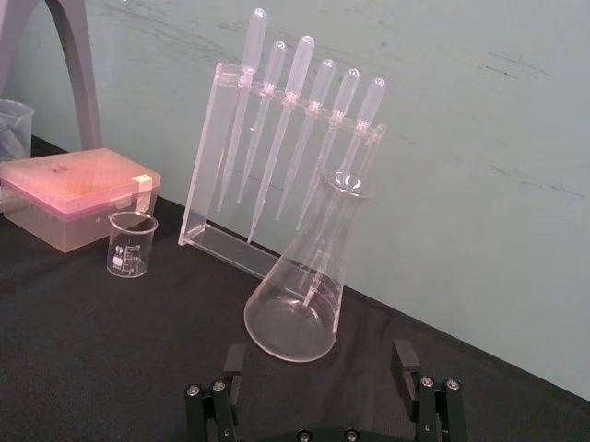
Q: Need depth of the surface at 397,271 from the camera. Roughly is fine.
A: The camera is 26in from the surface at 397,271.
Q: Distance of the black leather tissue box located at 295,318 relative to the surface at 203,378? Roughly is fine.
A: I can't tell, because I don't see any black leather tissue box.
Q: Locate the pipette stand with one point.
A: 206,161
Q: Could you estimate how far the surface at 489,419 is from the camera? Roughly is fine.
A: Depth: 12in.
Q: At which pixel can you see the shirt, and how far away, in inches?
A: The camera can't see the shirt from here.
